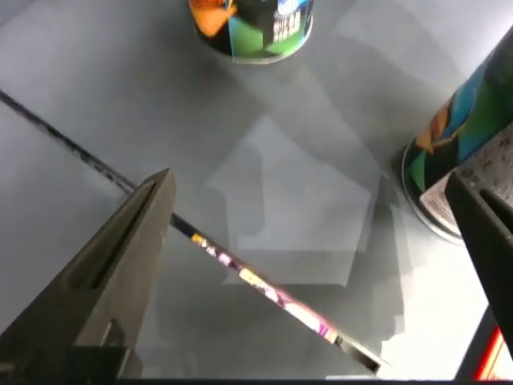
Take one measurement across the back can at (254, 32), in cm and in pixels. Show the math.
Real size ≈ 6.1 cm
Edges: (197, 32), (310, 32)
Apparent size = 310 − 197 = 113 px
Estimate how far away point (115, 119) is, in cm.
17.9
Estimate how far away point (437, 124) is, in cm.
14.6
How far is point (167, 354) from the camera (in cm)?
14.5
